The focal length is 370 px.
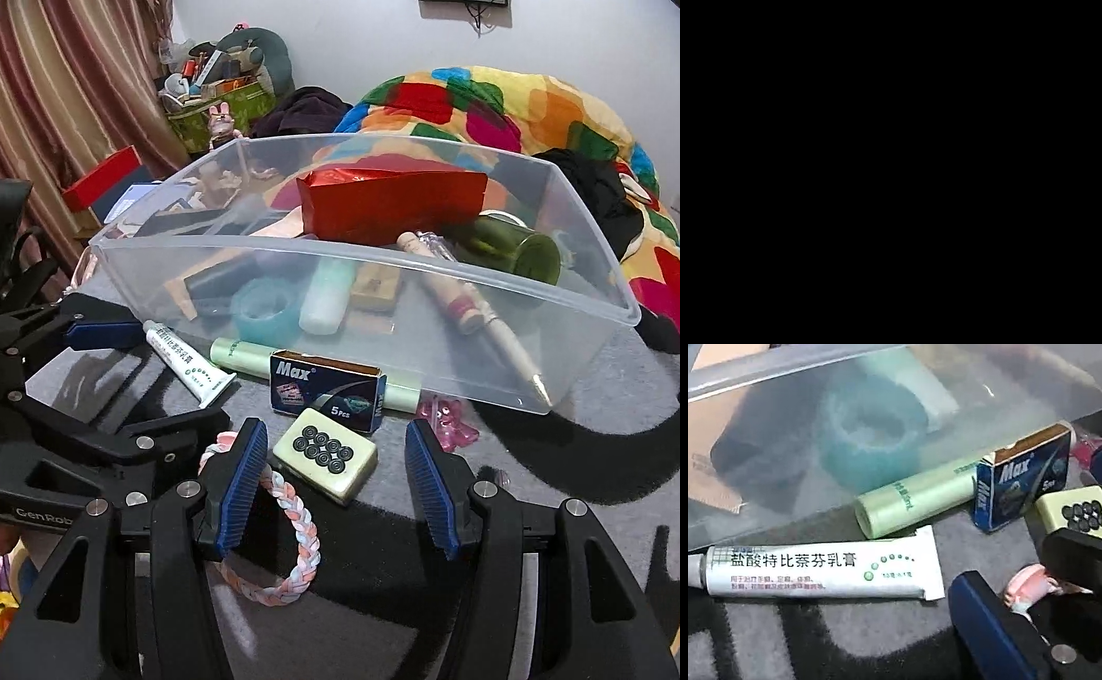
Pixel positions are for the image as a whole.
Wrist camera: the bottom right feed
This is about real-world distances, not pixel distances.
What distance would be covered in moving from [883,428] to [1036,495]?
0.250ft

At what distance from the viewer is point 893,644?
0.367ft

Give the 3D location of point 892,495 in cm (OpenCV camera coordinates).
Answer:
(-0.1, -0.5, 11.9)

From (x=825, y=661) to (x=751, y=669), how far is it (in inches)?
0.88

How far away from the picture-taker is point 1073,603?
128mm

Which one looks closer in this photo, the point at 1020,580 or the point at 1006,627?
the point at 1006,627

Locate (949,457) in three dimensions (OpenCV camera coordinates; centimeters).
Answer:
(2.0, -1.9, 12.9)

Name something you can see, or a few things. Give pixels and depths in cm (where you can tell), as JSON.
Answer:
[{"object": "mahjong tile", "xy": [1080, 513], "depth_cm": 12.9}, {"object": "pale green tube", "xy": [916, 500], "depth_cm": 12.2}, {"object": "blue Max box", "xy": [1019, 485], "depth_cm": 13.2}, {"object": "clear plastic bin", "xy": [746, 385]}, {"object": "white ointment tube", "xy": [825, 569], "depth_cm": 10.6}]

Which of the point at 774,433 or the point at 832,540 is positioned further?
the point at 832,540

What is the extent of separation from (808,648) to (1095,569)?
91 mm

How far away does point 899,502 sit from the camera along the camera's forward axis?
120 millimetres

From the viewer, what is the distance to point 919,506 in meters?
0.122

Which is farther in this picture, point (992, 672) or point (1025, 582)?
point (1025, 582)

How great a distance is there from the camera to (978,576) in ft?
0.367

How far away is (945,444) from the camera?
119 millimetres

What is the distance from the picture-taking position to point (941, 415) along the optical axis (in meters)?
0.102

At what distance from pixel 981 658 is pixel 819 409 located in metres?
0.077

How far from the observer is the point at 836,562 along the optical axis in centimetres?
10.8
